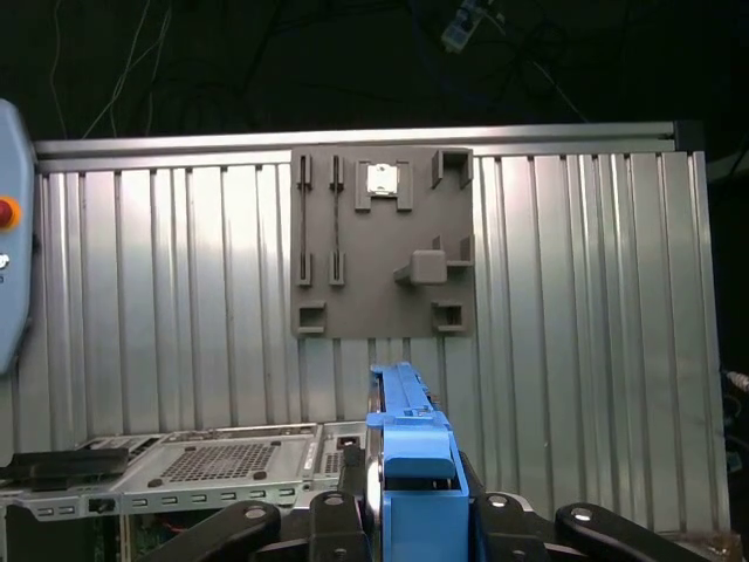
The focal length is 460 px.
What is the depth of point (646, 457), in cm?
53.9
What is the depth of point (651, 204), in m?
0.55
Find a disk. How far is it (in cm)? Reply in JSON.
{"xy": [410, 451], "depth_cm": 11.9}
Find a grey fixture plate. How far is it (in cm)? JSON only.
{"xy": [380, 240], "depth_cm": 52.7}
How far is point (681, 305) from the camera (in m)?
0.55
